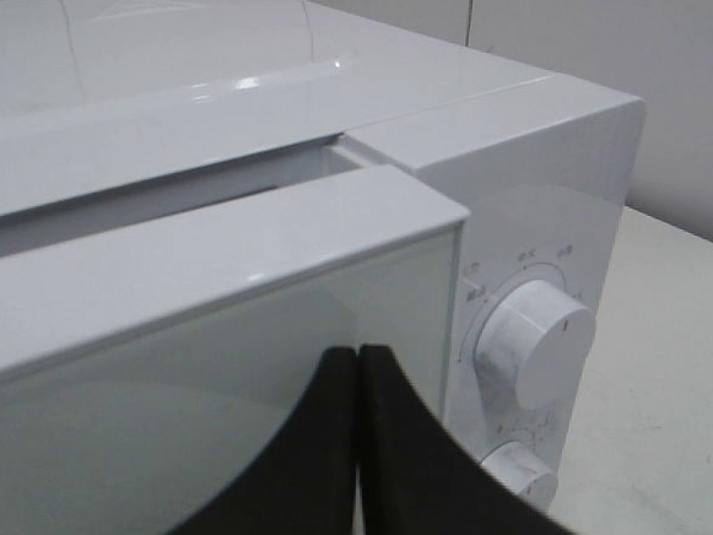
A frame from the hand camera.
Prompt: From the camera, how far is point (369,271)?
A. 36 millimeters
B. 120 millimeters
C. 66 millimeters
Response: B. 120 millimeters

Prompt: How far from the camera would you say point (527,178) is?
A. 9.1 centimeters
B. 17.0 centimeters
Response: B. 17.0 centimeters

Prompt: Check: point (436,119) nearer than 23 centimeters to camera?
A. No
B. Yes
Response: B. Yes

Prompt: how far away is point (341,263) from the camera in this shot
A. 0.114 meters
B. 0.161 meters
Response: A. 0.114 meters

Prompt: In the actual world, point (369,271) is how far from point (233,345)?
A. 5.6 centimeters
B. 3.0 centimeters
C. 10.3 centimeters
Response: B. 3.0 centimeters

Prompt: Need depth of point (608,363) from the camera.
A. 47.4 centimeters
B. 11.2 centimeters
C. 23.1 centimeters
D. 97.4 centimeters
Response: A. 47.4 centimeters

